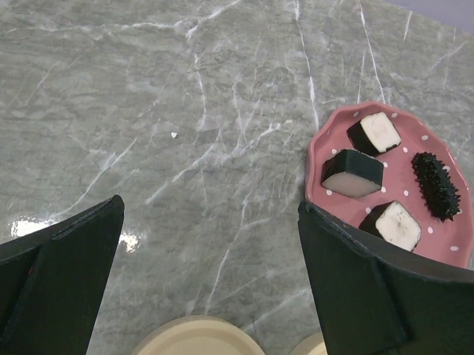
(1) quick check: the pink dotted plate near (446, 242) left or right of the tool tip
(A) left (B) right
Solution: (B)
(2) quick check: the food near (373, 135) left or right of the tool tip
(A) right (B) left
Solution: (A)
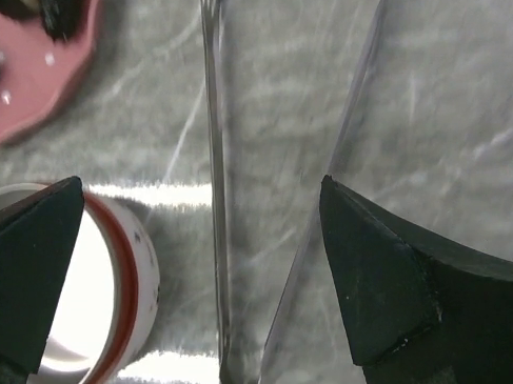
(3) quick check: the cream lunch box bowl near (124, 279) left or right of the tool tip
(A) right (B) left
Solution: (B)
(4) quick check: the pink dotted plate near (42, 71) left or right of the tool tip
(A) right (B) left
Solution: (B)
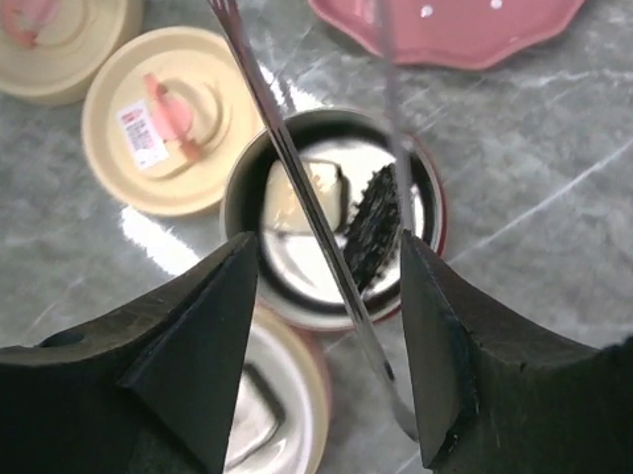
(5) quick check: the food near (283, 210) left or right of the tool tip
(A) left (B) right
Solution: (A)
